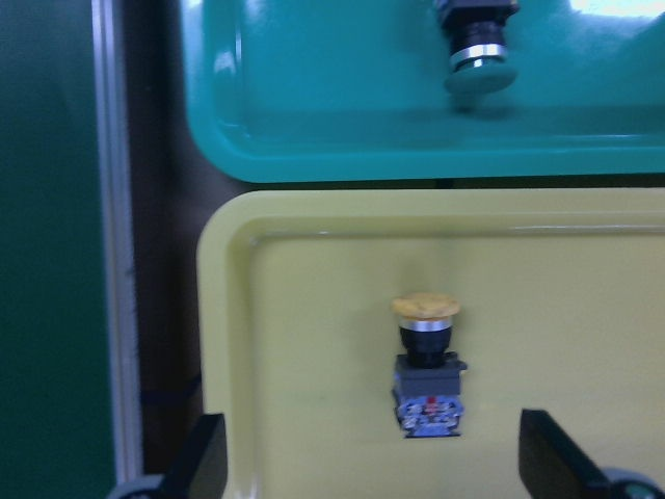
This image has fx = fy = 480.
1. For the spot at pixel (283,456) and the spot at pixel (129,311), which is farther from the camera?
The spot at pixel (283,456).
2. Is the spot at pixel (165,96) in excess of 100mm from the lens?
Yes.
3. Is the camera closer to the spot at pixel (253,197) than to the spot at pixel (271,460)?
Yes.
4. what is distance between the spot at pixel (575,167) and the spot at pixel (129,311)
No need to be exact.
238mm.
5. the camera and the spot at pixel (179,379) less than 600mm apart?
Yes.
